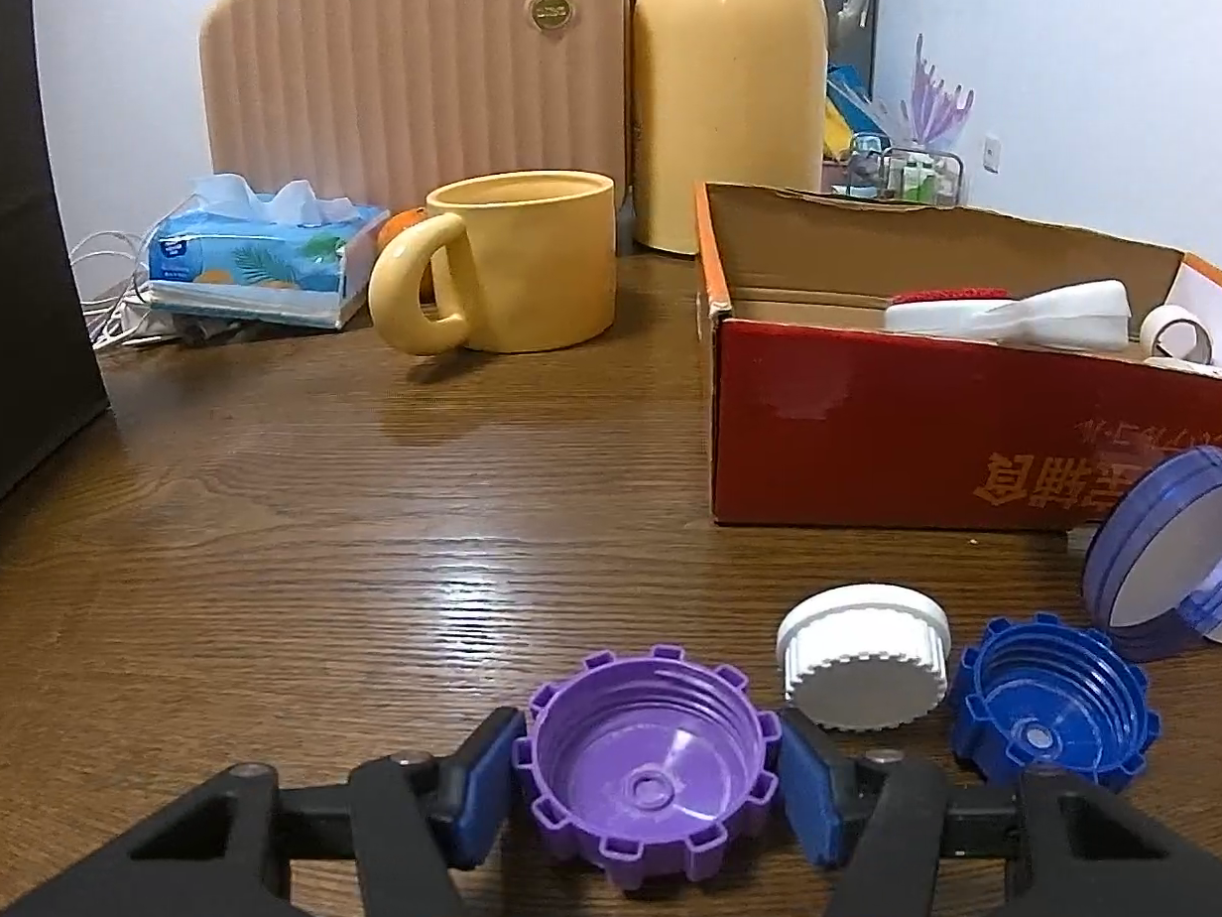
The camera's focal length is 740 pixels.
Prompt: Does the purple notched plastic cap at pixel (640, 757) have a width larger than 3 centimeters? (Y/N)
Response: Y

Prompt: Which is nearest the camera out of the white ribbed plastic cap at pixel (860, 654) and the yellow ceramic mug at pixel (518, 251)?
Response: The white ribbed plastic cap

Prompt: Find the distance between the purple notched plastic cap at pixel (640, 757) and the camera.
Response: 15.1 centimeters

